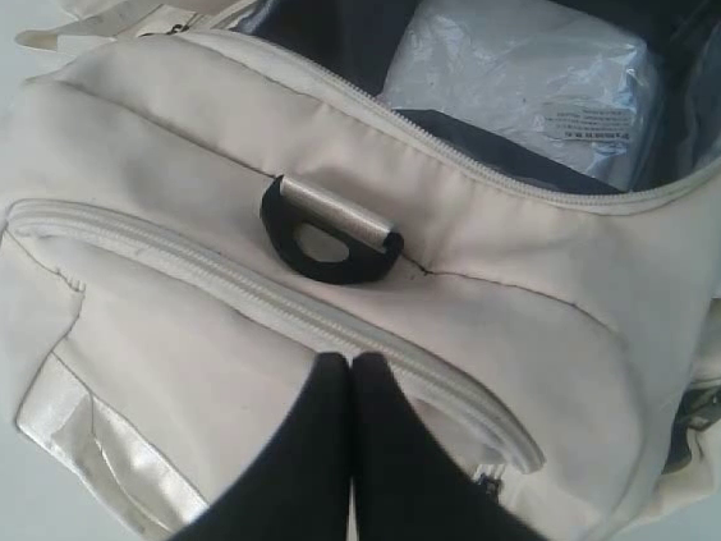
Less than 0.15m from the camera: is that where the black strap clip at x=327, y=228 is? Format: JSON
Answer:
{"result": false}
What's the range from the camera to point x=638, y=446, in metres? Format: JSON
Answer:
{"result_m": 0.195}
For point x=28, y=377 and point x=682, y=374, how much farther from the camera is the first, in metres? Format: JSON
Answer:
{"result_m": 0.113}
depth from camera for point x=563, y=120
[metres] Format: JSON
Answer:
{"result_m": 0.394}
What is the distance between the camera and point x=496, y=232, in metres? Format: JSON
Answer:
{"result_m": 0.209}
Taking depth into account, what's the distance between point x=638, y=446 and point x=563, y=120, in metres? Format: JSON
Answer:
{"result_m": 0.251}
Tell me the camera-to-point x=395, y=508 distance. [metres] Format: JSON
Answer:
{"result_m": 0.071}
